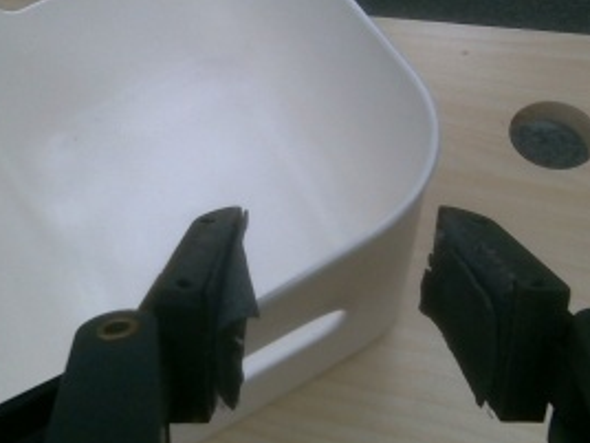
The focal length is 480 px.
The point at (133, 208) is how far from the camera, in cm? Approx. 27.1 centimeters
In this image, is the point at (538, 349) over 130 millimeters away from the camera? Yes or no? No
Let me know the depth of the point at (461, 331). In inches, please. Approx. 3.2 inches
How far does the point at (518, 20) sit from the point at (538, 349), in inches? Approx. 46.9 inches
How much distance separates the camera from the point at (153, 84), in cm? Approx. 29.3 centimeters
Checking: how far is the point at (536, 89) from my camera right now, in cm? Approx. 29.2 centimeters
